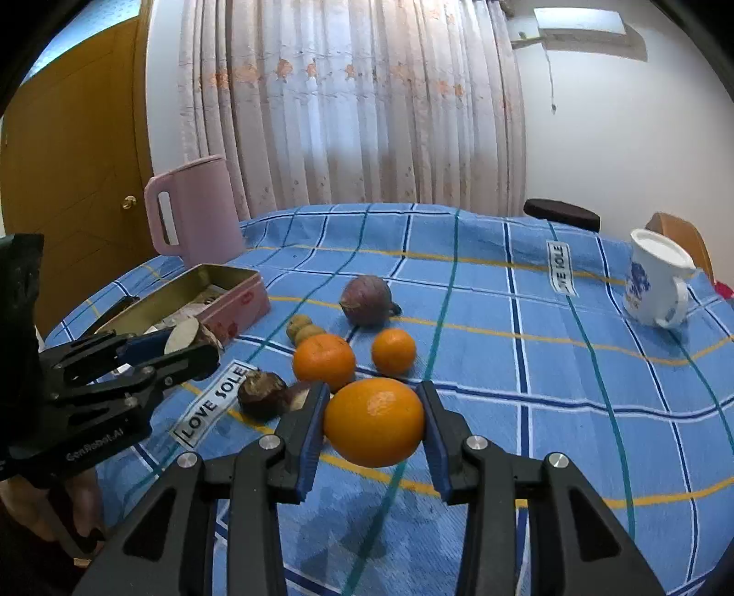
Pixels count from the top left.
### Which is further into the scene, point (443, 97) or point (397, 509)?
A. point (443, 97)
B. point (397, 509)
A.

### What's the range from the camera to point (481, 227)?
A. 19.2 cm
B. 5.0 cm
C. 37.4 cm
D. 9.8 cm
C.

### Is it point (319, 493) or point (208, 417) that's closer to the camera?
A. point (319, 493)
B. point (208, 417)
A.

### From this vantage point, how far off is point (463, 146)?
A. 99.2 cm
B. 63.9 cm
C. 239.1 cm
D. 154.0 cm
D.

### Based on this photo, what's the distance between point (242, 163) and point (443, 97)?
A. 267.6 cm
B. 124.1 cm
B.

### From the camera, how far is point (242, 163)?
A. 44.2 cm
B. 424.4 cm
C. 94.0 cm
D. 199.7 cm
C.

